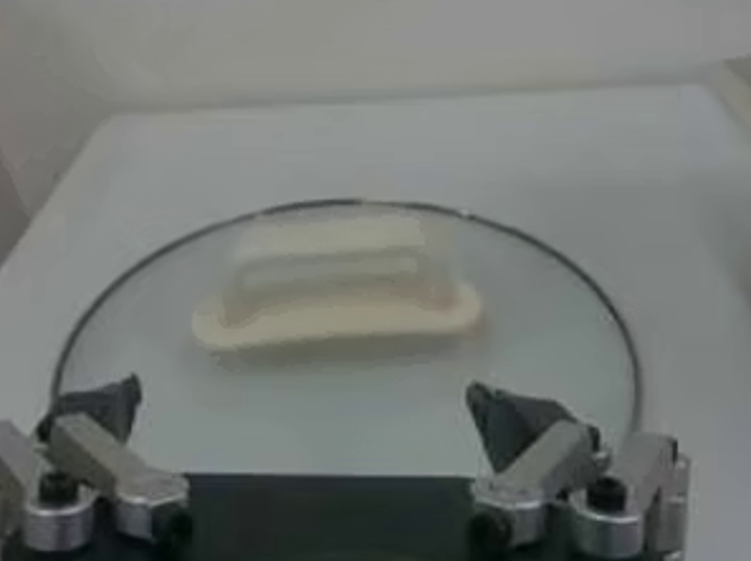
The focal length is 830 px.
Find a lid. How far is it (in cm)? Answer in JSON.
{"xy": [327, 403], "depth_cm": 39.5}
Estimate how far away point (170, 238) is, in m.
0.54
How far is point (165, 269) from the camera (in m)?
0.50
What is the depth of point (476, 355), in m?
0.41
